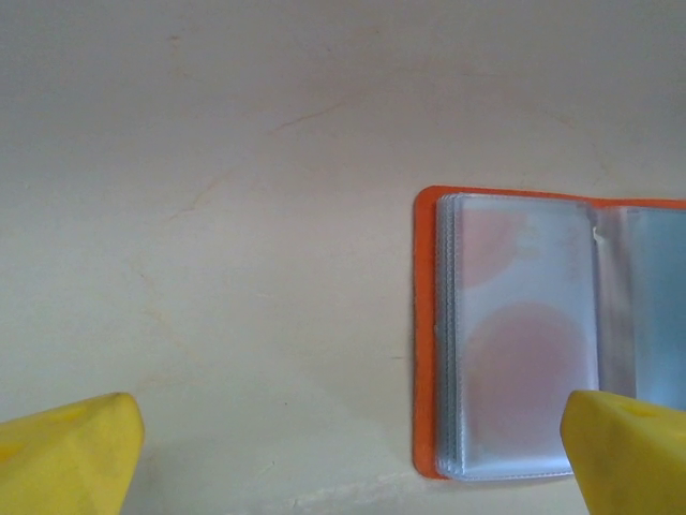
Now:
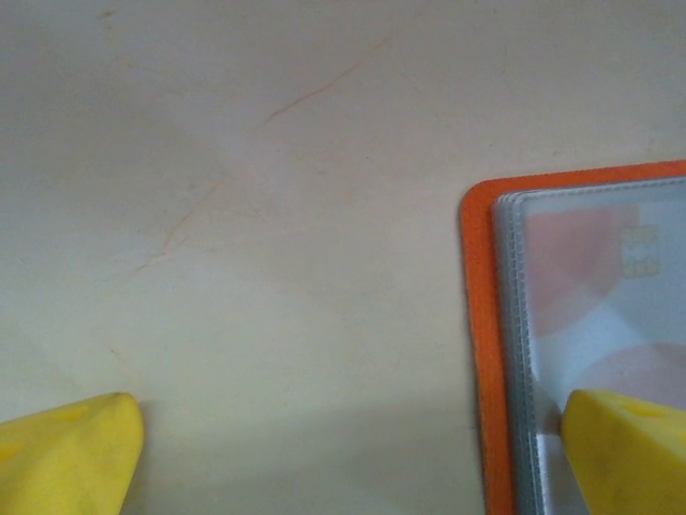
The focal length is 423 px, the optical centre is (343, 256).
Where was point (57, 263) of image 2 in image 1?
[108, 203]
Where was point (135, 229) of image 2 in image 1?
[173, 187]
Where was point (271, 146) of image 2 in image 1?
[278, 145]
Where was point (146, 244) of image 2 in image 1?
[179, 198]
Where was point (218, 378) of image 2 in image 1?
[220, 302]
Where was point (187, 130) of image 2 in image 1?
[220, 124]
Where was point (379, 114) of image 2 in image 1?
[353, 135]
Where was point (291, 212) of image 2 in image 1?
[287, 191]
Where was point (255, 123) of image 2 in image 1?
[269, 128]
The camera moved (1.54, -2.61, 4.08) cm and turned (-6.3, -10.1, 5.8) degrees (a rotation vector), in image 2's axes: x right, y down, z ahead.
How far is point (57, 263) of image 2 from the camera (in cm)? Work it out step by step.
Same point in image 1: (108, 203)
Lens distortion: small
Without the rotation = (108, 203) rotated by (6.3, 10.1, -5.8) degrees = (189, 180)
Shift in x = 189 − 57 = 132 px
Pixels from centre = 189 − 343 = -154 px
Depth = (focal length × move right − pixels from centre × move ahead) ÷ shift = (423 × 1.54 − (-154) × 4.08) ÷ 132 = (651.42 − (-628.32)) ÷ 132 = 1279.74 ÷ 132 = 9.7 cm
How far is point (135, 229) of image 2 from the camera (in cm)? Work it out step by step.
Same point in image 1: (173, 187)
Lens distortion: small
Without the rotation = (173, 187) rotated by (6.3, 10.1, -5.8) degrees = (244, 157)
Shift in x = 244 − 135 = 109 px
Pixels from centre = 244 − 343 = -99 px
Depth = (focal length × move right − pixels from centre × move ahead) ÷ shift = (423 × 1.54 − (-99) × 4.08) ÷ 109 = (651.42 − (-403.92)) ÷ 109 = 1055.34 ÷ 109 = 9.7 cm
